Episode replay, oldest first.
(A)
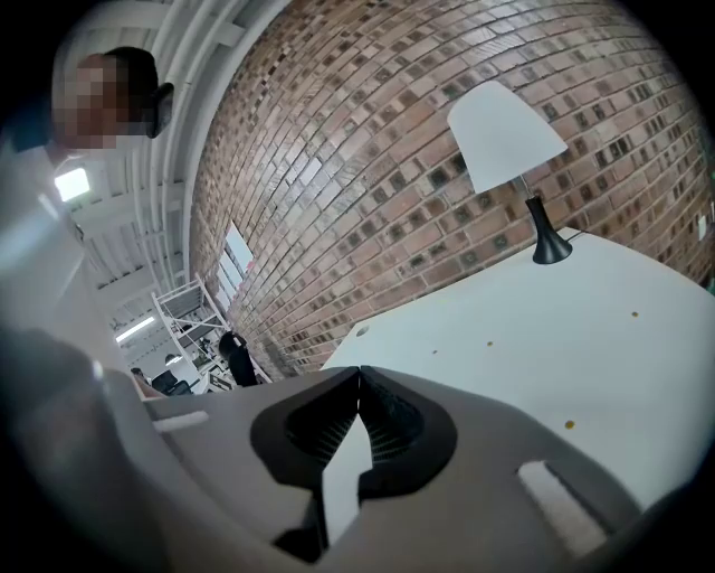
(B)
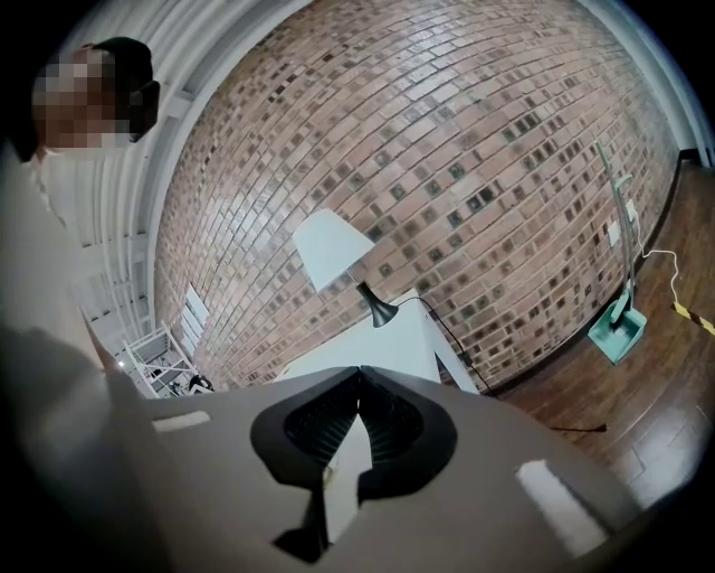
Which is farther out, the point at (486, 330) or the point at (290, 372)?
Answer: The point at (290, 372)
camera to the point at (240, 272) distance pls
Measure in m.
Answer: Roughly 0.783 m
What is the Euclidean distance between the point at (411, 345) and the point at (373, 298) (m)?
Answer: Roughly 0.220 m
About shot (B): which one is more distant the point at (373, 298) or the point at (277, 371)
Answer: The point at (277, 371)
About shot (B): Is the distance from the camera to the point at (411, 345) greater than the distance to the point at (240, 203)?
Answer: Nope
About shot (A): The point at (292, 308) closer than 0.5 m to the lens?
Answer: Nope
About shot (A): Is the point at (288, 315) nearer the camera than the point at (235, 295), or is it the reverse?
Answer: The point at (288, 315)
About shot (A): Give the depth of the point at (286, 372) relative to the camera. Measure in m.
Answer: Roughly 1.444 m
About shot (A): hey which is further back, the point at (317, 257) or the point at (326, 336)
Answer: The point at (326, 336)
